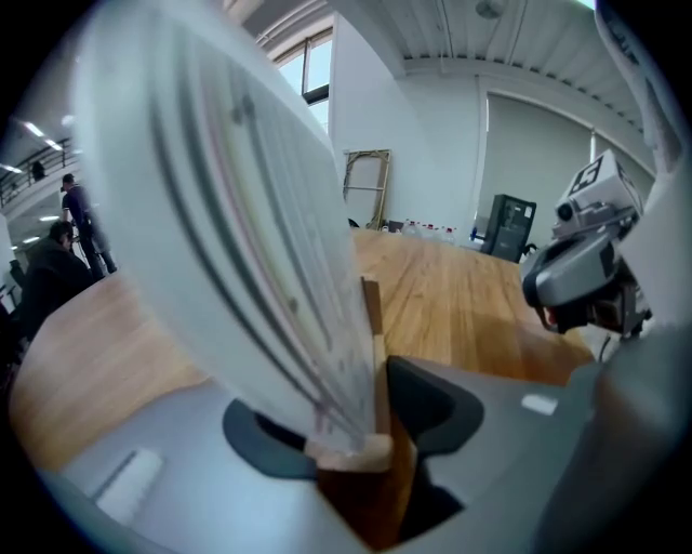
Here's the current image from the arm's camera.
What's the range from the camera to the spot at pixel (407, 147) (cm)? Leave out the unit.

183.7

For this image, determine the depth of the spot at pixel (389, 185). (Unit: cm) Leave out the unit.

219.3

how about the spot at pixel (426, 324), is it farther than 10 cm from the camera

Yes

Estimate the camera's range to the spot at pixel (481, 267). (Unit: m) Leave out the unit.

0.284

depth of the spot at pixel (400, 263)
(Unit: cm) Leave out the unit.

28.7

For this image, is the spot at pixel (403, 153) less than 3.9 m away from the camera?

Yes

